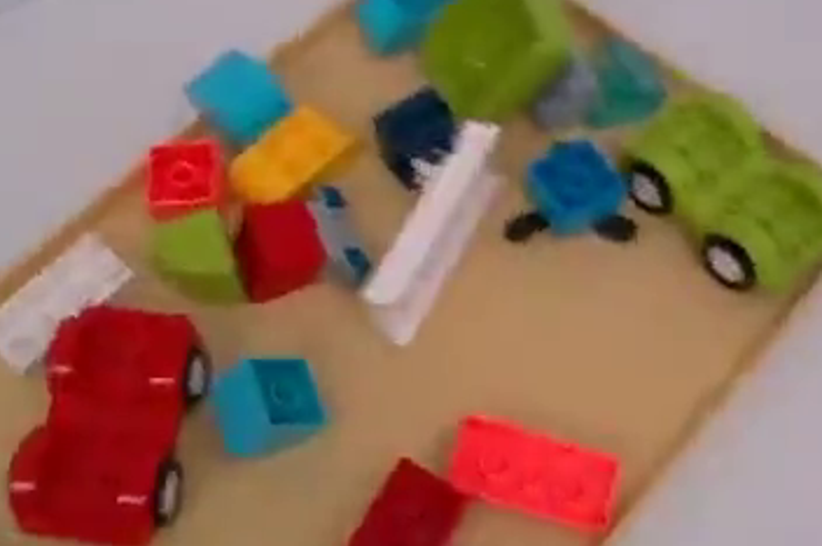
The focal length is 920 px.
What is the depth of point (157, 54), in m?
0.472
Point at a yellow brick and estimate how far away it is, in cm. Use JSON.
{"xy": [304, 148], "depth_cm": 41.7}
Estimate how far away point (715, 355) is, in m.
0.391
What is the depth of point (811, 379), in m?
0.389
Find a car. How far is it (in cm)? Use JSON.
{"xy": [781, 220], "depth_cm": 39.6}
